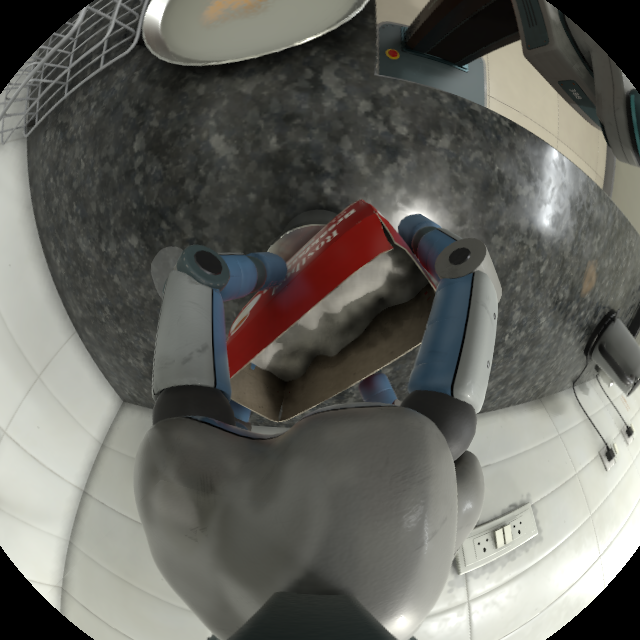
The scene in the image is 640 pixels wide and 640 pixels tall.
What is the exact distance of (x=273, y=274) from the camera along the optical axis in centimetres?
12.2

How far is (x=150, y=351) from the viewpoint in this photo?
35.6 cm

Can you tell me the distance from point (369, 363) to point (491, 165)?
0.277 m

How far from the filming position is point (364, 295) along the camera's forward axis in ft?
0.456

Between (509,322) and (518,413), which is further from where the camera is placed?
(518,413)

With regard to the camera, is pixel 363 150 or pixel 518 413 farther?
pixel 518 413

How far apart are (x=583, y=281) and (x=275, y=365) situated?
594 mm

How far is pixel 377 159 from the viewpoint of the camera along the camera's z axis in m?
0.198

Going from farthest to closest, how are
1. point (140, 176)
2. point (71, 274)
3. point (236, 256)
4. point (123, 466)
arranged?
point (123, 466)
point (71, 274)
point (140, 176)
point (236, 256)

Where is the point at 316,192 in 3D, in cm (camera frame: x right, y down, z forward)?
(-0.4, -13.2, 22.0)

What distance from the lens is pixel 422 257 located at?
3.67 inches

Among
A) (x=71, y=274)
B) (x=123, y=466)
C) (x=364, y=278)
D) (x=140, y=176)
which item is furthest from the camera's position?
(x=123, y=466)

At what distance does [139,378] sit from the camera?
0.407 meters

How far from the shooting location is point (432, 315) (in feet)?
0.216

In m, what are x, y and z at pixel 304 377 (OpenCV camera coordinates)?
(-0.012, 0.044, 0.178)

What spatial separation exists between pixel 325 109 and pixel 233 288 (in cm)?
21.2

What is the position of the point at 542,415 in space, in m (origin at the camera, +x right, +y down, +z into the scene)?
(0.683, 0.293, 0.450)

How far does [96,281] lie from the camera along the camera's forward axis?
267 mm

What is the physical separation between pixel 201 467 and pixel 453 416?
5.2 centimetres

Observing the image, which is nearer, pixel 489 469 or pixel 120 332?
pixel 120 332

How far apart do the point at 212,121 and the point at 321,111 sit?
11.4cm

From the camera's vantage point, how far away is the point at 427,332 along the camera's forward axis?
0.064 metres

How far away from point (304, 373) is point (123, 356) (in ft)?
1.445
